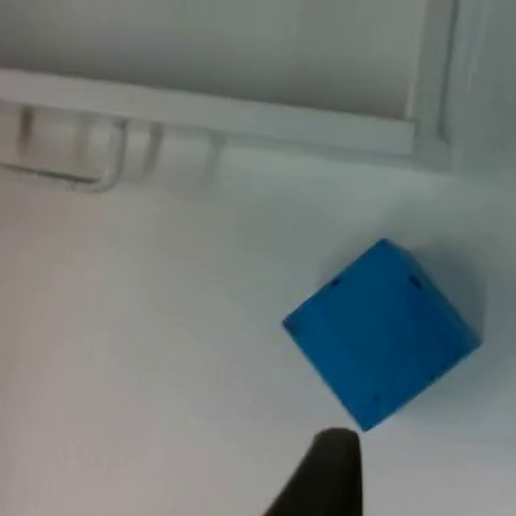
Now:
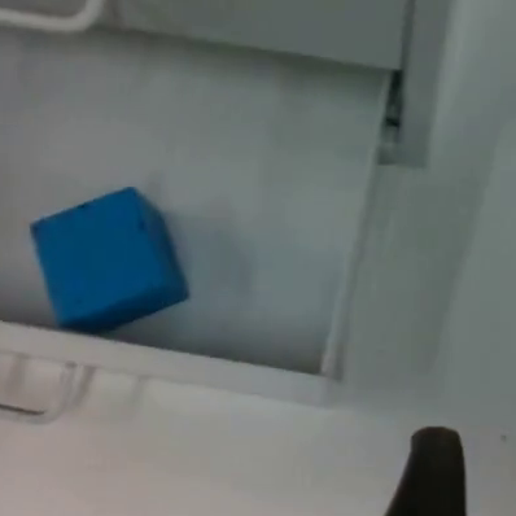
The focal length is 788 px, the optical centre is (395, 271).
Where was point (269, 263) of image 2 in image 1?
out of view
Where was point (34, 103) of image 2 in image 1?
out of view
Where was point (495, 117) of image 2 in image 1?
out of view
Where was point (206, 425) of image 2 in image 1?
[280, 199]
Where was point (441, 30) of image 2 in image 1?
out of view
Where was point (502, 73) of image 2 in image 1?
out of view
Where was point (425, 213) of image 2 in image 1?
out of view
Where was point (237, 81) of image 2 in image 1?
out of view
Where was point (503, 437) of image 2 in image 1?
out of view
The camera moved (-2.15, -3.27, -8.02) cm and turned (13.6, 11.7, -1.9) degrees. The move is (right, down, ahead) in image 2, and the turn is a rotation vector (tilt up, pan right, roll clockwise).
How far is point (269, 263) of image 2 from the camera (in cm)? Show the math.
In image 1: out of view, so can't triangulate
Depth ≈ 42.4 cm
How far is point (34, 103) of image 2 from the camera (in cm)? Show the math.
In image 1: out of view, so can't triangulate
Depth ≈ 45.0 cm
